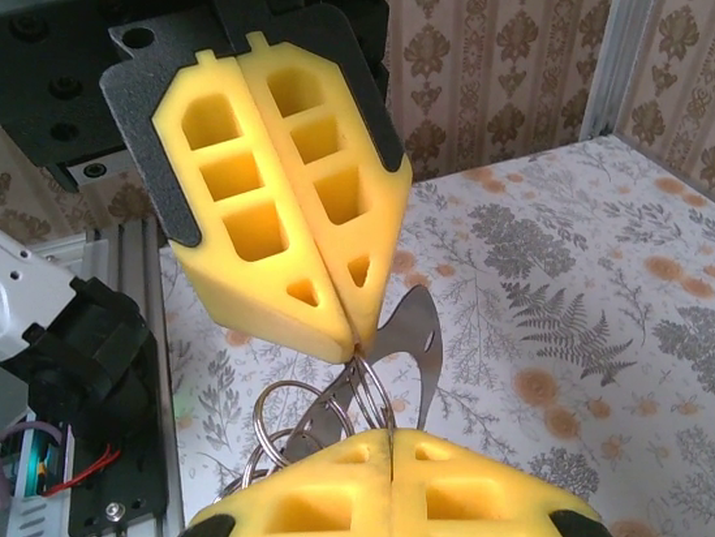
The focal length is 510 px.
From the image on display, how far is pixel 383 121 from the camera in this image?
4.21 inches

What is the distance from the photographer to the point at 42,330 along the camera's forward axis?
35.4cm

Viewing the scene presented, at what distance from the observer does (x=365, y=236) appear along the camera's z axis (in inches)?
4.06

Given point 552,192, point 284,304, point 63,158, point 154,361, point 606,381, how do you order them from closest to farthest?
point 284,304 < point 63,158 < point 606,381 < point 154,361 < point 552,192

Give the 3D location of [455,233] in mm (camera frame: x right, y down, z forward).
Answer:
(124, -44, 639)

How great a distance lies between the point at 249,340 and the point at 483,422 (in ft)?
0.82

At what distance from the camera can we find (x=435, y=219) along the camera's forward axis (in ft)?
2.17

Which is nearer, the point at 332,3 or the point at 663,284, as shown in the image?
the point at 332,3

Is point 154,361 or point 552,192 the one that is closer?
point 154,361

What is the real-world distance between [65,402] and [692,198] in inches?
29.30

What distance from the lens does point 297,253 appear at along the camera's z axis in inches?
3.92

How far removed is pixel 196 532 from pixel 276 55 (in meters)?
0.09

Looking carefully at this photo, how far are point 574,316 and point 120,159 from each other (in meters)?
0.49

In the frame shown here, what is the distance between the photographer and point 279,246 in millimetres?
110

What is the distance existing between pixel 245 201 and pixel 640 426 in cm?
45.3

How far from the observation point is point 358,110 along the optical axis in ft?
0.35

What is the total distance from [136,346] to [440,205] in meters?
0.43

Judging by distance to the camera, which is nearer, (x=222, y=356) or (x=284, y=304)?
(x=284, y=304)

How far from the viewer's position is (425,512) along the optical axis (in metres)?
0.06

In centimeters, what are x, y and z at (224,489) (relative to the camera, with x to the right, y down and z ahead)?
(-10.7, 17.8, 41.7)

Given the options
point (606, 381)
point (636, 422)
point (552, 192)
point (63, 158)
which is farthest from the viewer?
point (552, 192)

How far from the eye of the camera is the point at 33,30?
0.10 meters

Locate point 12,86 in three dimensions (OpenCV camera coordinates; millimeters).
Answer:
(-73, -39, 110)
